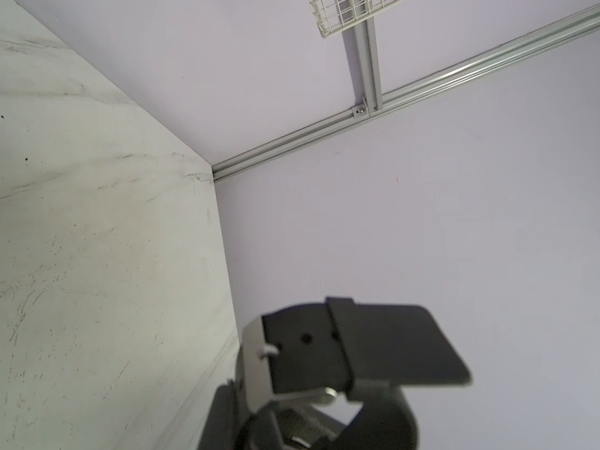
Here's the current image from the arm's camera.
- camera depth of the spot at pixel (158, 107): 61.8 centimetres
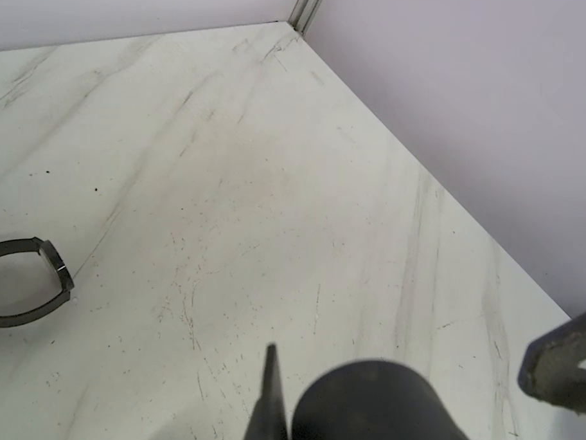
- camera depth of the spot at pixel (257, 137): 55.7 centimetres
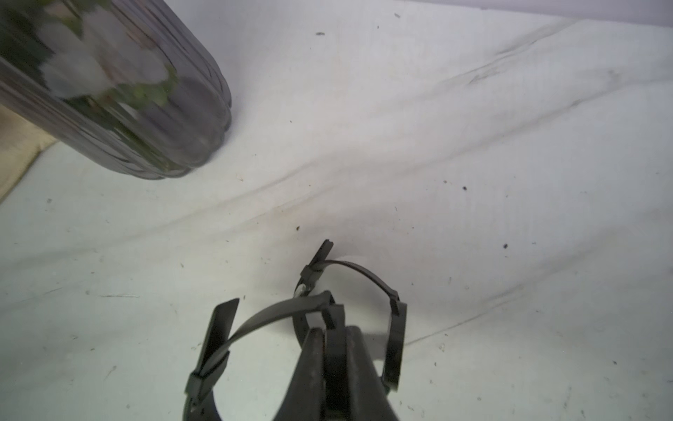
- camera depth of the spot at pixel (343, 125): 18.5 centimetres
